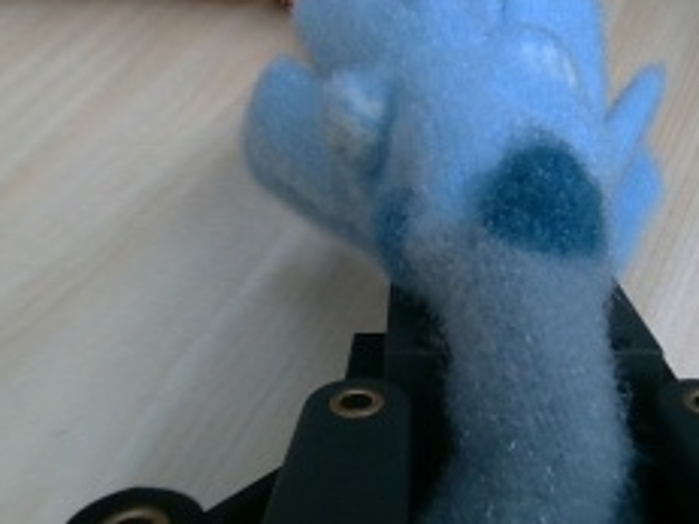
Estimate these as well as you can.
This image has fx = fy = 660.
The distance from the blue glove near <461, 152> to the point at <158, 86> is 0.115 m.
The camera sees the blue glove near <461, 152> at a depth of 0.079 m.
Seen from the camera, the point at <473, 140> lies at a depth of 0.079 m.
